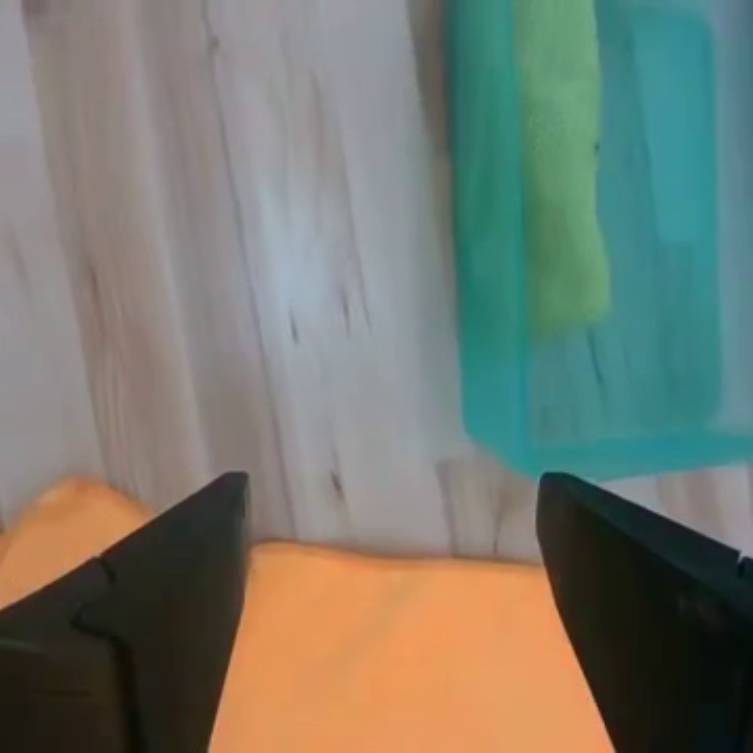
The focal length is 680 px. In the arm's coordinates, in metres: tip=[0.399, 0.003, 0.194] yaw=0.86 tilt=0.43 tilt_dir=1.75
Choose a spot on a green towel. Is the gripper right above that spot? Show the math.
Green towel: at (561, 178)
Going straight down, the gripper lands at: (227, 407)
Gap right in the picture ≈ 0.137 m
Gap up in the picture ≈ 0.100 m
Picture right, in the arm's axes = (cos(yaw), sin(yaw)) = (cos(0.86), sin(0.86)) = (0.652, 0.758)
Picture up, in the arm's axes = (-sin(yaw), cos(yaw)) = (-0.758, 0.652)
Move = gap right · picture right + gap up · picture up = 0.137 · (0.652, 0.758) + 0.100 · (-0.758, 0.652) = (0.014, 0.169) m
Goal = tip + move = (0.399, 0.003) + (0.014, 0.169) = (0.413, 0.172) m
Distance to move = √(0.014² + 0.169²) = 0.170 m
Lined up (within 0.02 m)? 0.170 ≥ 0.02, so no
